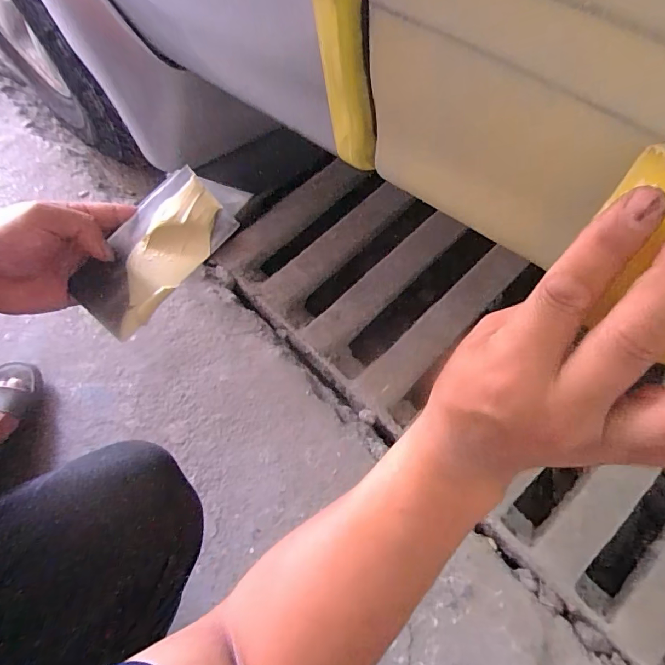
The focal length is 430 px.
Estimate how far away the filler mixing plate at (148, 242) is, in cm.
33.7
